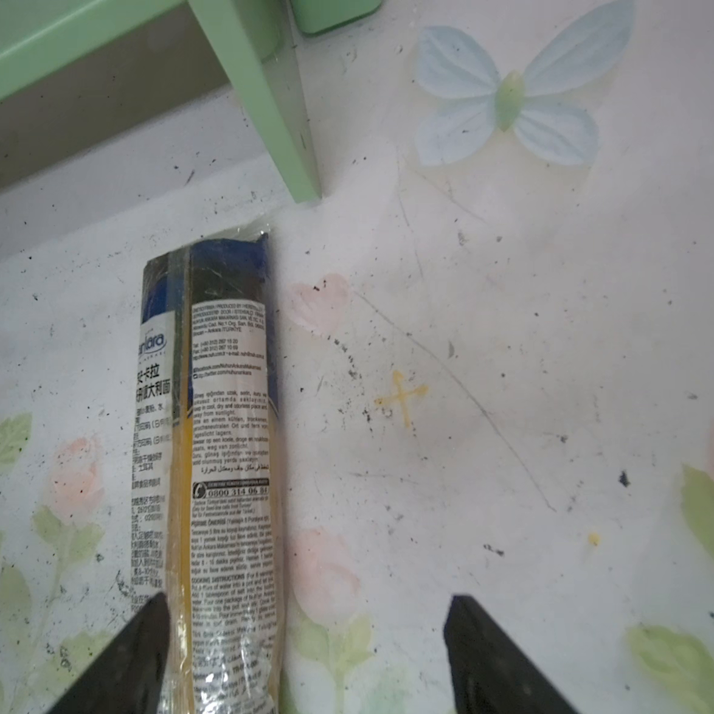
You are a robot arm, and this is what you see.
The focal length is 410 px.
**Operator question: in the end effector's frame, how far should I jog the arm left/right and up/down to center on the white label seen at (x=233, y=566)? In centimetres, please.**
Left: 3 centimetres, then down: 6 centimetres

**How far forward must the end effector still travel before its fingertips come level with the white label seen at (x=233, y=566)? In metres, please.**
0.06 metres

